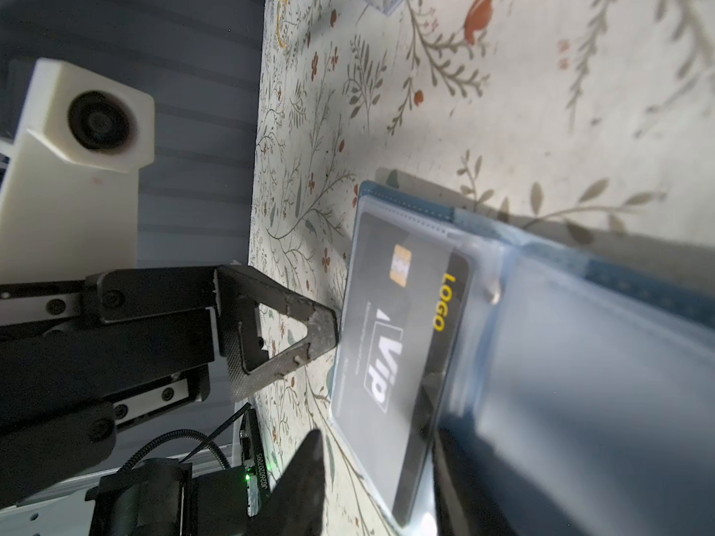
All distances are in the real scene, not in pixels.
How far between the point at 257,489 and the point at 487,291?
38.9 centimetres

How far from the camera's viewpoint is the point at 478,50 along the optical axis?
90 mm

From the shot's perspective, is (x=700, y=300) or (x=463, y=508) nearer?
(x=700, y=300)

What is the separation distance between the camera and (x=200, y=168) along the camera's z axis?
540mm

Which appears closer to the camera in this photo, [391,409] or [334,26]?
[391,409]

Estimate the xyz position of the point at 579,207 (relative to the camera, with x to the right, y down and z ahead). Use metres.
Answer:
(0.046, -0.012, 0.064)

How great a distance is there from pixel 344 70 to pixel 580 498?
7.83 inches

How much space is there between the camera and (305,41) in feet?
0.858

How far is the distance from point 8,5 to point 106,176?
0.475 meters

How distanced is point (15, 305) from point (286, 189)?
0.685 feet

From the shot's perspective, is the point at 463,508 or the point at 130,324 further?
the point at 130,324

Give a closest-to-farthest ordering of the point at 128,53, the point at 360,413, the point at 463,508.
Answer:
the point at 463,508 < the point at 360,413 < the point at 128,53

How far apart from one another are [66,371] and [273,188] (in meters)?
0.271

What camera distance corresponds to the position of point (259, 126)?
18.80 inches

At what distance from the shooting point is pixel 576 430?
5.8 cm

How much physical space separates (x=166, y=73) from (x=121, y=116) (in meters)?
0.441

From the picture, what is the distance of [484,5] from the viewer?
0.088 meters

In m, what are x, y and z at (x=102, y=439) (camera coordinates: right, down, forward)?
(-0.096, 0.061, 0.133)

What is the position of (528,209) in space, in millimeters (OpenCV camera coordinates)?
(41, -13, 75)

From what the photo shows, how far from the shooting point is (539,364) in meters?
0.065

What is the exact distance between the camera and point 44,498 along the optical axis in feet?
1.028

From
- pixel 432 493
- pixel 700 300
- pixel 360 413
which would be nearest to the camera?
pixel 700 300

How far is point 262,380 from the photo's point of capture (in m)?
0.163
